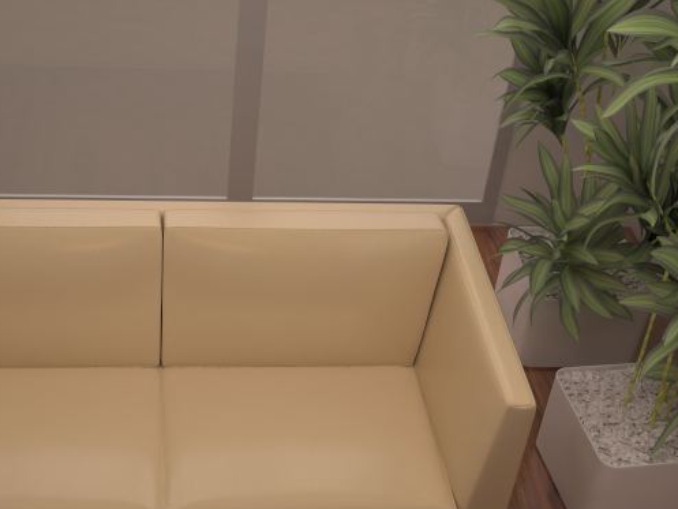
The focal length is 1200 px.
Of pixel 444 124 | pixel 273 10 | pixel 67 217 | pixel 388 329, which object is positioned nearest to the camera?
pixel 67 217

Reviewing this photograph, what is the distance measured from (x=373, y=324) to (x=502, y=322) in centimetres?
46

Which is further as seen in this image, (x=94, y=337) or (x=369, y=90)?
(x=369, y=90)

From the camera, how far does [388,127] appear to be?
459cm

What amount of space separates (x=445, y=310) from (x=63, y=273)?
106 cm

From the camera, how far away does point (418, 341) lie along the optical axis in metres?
3.56

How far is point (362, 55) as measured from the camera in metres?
4.39

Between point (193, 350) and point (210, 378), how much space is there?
0.32ft

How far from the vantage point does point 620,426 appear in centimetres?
364

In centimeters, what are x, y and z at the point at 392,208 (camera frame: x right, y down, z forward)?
(15, -13, 353)

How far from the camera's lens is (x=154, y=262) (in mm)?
3303

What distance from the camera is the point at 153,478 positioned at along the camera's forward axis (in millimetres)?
3102

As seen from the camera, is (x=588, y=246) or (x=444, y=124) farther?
(x=444, y=124)

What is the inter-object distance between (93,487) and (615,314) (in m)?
1.84

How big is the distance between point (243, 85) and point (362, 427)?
5.18ft

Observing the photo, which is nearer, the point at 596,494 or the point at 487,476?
the point at 487,476

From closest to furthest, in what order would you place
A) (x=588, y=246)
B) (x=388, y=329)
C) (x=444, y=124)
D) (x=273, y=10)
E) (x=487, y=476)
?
(x=487, y=476) < (x=388, y=329) < (x=588, y=246) < (x=273, y=10) < (x=444, y=124)

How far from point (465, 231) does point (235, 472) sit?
0.96 m

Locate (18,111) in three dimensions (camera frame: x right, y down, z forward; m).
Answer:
(-1.16, -0.52, 4.33)

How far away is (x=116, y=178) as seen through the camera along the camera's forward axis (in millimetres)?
4554

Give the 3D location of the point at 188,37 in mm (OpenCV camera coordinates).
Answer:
(-530, -765, 4247)

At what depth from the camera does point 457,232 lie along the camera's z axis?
3.47 m

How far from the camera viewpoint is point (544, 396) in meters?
4.15
